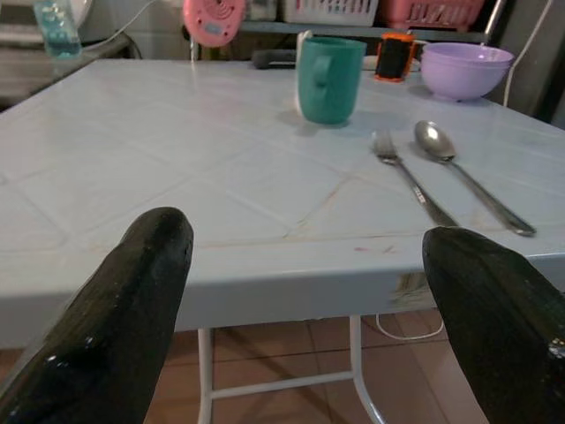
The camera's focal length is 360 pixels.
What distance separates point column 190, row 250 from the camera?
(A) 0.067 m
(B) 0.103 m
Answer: (B) 0.103 m
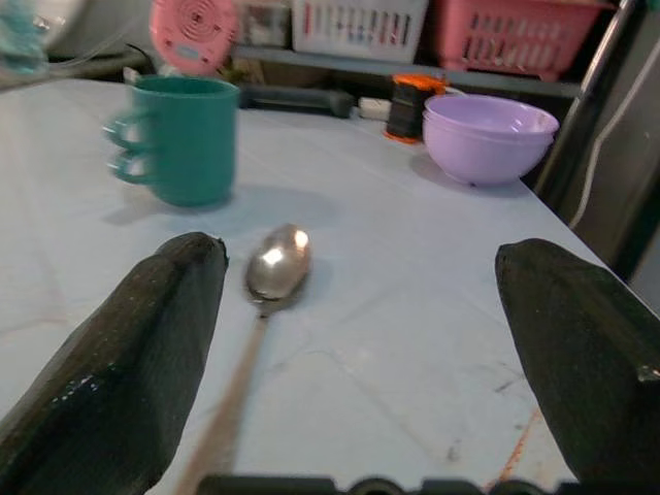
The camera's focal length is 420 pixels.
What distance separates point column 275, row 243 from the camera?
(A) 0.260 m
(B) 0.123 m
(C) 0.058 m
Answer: (A) 0.260 m
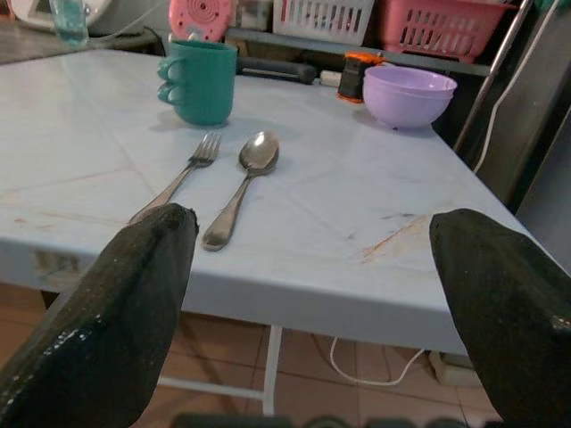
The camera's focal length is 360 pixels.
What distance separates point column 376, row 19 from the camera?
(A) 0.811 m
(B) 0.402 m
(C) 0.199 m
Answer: (A) 0.811 m
